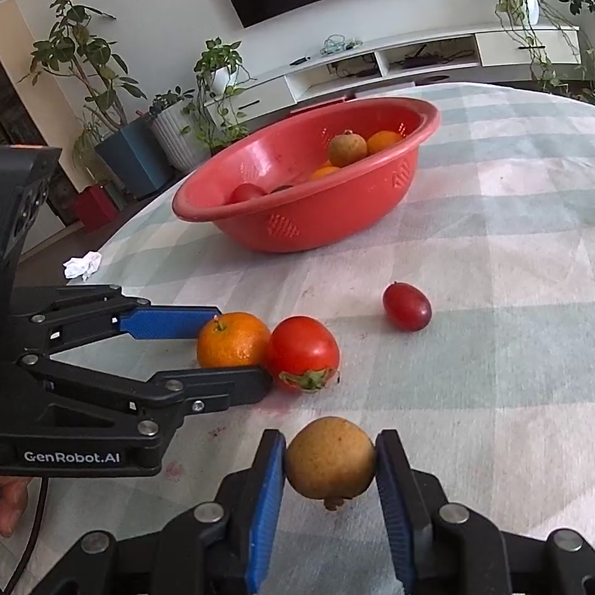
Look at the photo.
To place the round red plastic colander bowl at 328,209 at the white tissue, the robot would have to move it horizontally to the left in the image.
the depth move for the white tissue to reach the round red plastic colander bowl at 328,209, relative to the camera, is closer
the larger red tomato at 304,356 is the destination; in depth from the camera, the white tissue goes closer
